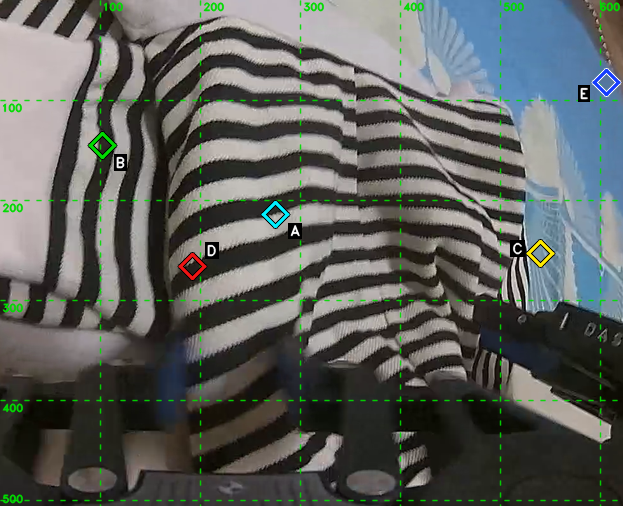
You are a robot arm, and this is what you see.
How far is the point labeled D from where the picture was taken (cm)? 14.8
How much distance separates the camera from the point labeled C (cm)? 44.7
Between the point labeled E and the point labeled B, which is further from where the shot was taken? point labeled E
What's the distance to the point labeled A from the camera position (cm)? 16.6
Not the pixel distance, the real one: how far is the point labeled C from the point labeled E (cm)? 83.6
